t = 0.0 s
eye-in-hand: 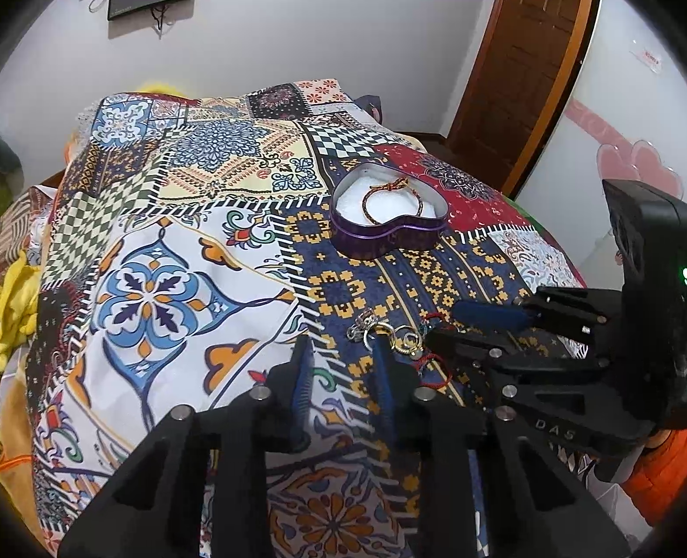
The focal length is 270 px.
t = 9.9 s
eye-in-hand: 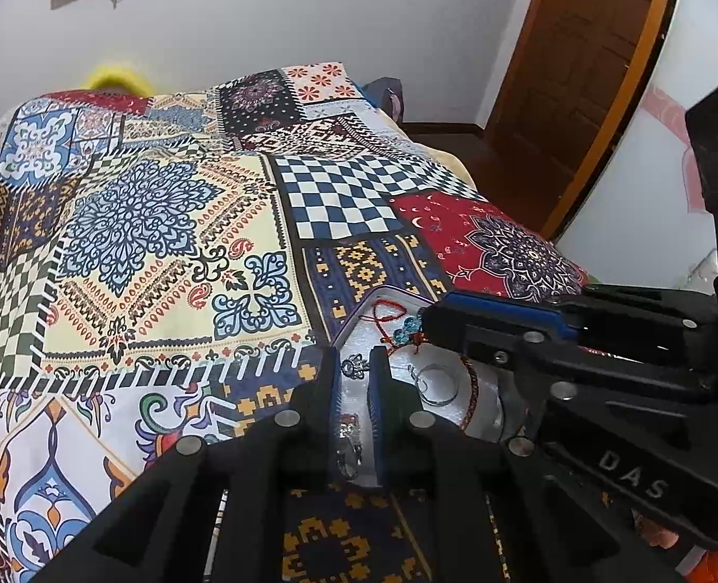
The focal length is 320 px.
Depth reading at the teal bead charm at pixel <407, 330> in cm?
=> 16.2
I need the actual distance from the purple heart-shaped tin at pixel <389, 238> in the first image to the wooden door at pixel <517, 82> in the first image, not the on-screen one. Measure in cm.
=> 191.9
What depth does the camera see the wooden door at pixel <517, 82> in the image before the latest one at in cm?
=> 111.9
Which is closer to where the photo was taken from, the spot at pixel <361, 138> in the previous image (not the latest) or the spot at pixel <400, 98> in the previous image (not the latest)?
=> spot at pixel <361, 138> in the previous image (not the latest)
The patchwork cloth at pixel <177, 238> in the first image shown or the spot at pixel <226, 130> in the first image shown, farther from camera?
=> spot at pixel <226, 130> in the first image shown
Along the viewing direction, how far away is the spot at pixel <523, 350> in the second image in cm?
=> 8.7
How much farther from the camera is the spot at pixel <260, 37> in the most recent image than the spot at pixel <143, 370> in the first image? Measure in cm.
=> 80.6
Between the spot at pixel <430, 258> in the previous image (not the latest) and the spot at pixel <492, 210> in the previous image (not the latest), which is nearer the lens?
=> spot at pixel <430, 258> in the previous image (not the latest)
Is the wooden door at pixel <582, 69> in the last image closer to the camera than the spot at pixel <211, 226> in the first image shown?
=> No.
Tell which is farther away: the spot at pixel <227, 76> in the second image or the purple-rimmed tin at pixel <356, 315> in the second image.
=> spot at pixel <227, 76> in the second image
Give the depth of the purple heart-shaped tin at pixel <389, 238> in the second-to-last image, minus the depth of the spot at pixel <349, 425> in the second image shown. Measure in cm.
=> 7.6
